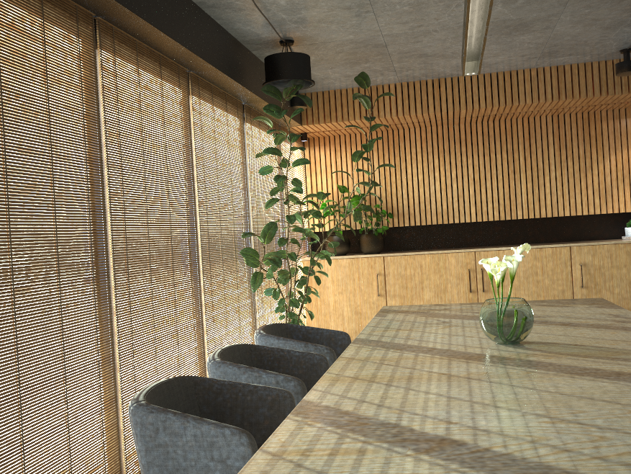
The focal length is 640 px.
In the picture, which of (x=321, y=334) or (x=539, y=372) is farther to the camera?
(x=321, y=334)

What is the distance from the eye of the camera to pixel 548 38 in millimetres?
6659

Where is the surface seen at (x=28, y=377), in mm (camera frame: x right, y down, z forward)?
(-1449, 706, 3236)

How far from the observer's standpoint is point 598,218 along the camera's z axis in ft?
29.6

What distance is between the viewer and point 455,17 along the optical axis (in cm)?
582

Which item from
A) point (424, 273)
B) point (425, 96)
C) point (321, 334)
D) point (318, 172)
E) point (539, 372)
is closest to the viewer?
point (539, 372)

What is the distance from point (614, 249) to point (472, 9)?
18.1 ft

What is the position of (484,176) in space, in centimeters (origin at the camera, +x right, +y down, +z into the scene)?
(243, -87, 915)

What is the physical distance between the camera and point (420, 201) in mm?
9343

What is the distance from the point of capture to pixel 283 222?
8.26m

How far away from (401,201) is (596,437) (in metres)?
7.57

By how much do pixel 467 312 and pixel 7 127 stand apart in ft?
11.0

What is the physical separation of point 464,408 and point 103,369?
244 cm

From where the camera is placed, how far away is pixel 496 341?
3.48 meters

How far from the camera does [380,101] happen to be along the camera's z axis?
8311 mm

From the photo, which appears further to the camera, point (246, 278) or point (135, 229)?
point (246, 278)

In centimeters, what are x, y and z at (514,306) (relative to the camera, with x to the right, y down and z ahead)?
(107, 37, 342)

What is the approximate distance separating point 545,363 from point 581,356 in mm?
228

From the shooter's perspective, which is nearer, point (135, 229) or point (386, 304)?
point (135, 229)

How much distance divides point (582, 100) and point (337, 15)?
3942mm

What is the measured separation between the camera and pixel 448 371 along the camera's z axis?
116 inches

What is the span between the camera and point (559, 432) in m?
1.99

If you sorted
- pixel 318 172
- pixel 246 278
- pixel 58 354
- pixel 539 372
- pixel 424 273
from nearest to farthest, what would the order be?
pixel 539 372 → pixel 58 354 → pixel 246 278 → pixel 424 273 → pixel 318 172
